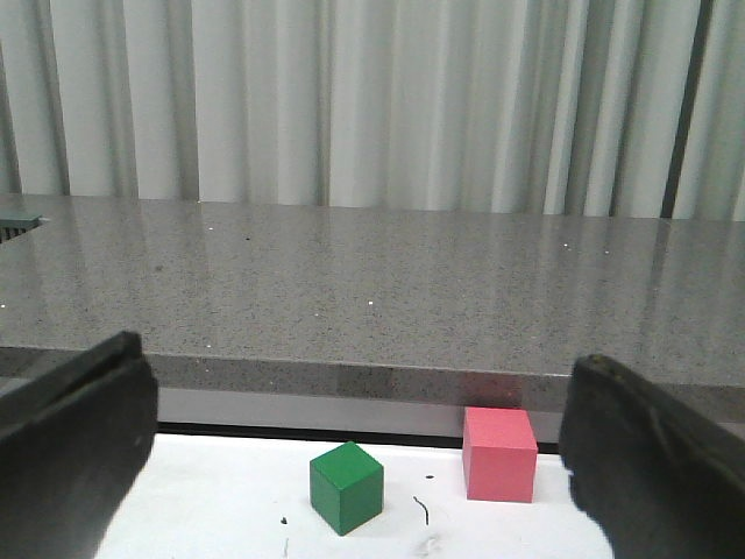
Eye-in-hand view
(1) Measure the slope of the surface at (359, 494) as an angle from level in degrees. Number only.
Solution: 88
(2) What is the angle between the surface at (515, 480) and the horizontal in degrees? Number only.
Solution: 90
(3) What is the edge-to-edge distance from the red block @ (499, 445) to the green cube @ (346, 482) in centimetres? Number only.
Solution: 7.8
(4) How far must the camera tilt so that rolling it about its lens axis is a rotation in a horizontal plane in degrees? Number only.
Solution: 68
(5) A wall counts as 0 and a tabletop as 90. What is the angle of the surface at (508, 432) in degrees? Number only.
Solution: 89
